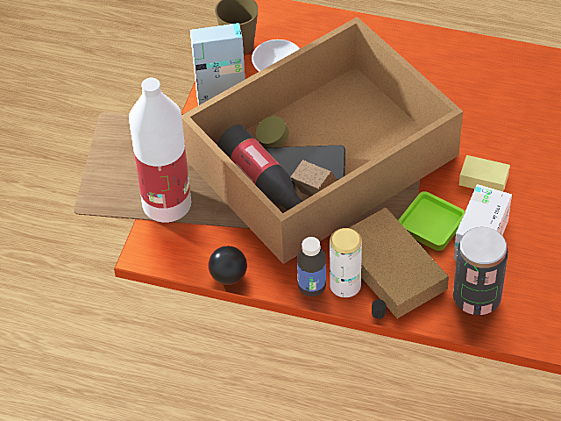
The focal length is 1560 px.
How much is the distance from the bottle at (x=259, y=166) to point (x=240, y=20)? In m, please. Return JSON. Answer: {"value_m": 0.40}
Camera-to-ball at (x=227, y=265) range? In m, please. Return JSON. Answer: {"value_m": 2.64}
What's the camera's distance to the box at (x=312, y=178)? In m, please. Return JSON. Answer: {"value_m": 2.72}
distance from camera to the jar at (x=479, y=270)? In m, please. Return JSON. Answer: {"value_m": 2.53}
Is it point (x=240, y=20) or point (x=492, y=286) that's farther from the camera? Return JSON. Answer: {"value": "point (x=240, y=20)"}
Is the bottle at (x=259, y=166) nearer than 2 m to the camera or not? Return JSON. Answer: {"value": false}
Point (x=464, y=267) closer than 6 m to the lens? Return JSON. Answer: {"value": true}
